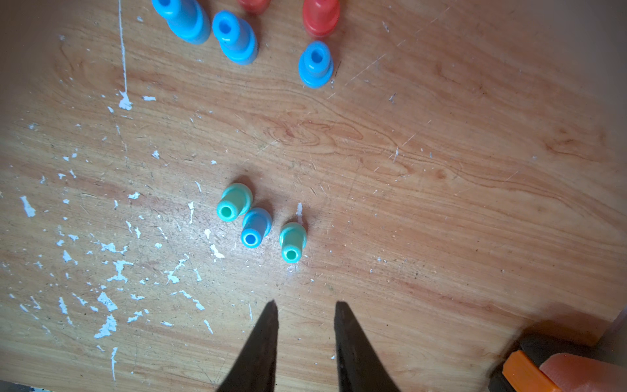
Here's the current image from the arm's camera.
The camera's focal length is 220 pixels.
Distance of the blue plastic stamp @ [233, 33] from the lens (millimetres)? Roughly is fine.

137 millimeters.

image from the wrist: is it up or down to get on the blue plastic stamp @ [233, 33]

Up.

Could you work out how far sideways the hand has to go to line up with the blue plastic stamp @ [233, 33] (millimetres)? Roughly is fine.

Left by 47 millimeters.

